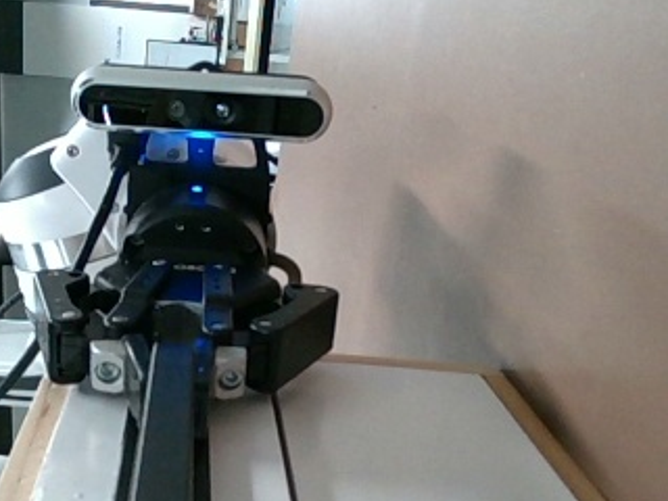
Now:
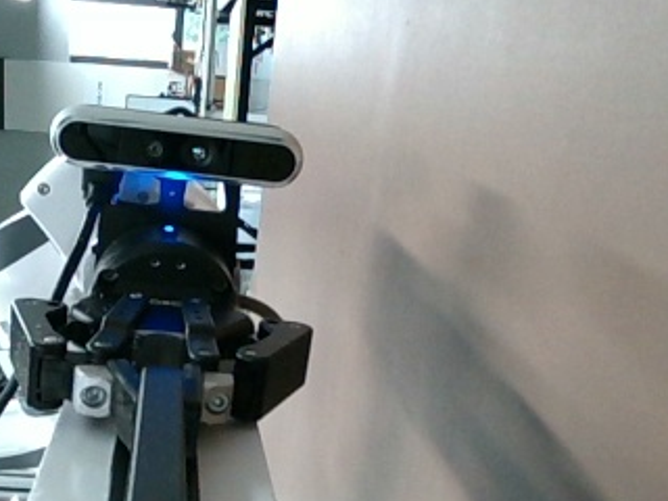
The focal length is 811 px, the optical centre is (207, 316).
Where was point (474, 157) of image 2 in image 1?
out of view
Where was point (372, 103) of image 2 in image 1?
out of view
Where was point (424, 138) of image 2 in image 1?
out of view
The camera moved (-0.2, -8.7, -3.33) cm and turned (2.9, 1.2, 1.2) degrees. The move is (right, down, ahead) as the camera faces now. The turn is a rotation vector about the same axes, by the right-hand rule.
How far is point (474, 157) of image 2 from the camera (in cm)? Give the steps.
Same point in image 1: out of view, so can't triangulate
Estimated depth ~ 42.3 cm
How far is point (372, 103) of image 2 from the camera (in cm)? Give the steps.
Same point in image 1: out of view, so can't triangulate
Estimated depth ~ 64.9 cm
